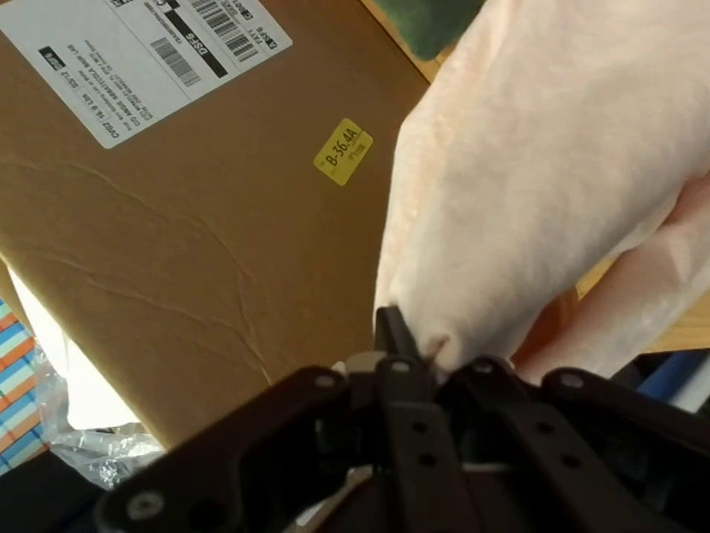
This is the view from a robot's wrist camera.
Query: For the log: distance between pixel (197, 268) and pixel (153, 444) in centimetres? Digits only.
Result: 19.9
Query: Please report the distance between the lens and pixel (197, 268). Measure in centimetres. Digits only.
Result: 29.0
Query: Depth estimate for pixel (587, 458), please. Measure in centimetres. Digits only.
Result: 9.2
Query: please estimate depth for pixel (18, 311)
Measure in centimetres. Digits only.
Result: 46.1
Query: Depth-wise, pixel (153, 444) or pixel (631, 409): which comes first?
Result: pixel (631, 409)
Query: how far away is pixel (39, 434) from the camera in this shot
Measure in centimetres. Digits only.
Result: 66.1
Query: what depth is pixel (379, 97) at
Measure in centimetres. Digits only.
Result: 38.9
